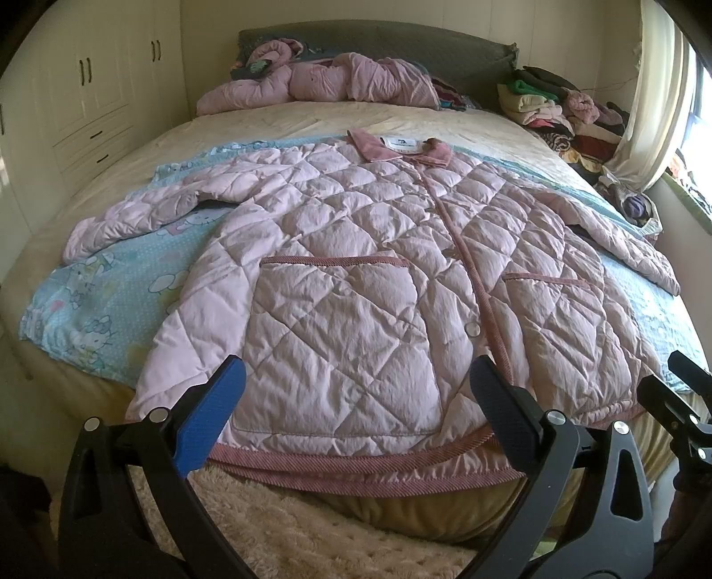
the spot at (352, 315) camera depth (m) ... 0.210
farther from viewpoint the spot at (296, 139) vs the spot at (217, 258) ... spot at (296, 139)
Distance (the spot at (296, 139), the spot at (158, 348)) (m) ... 0.561
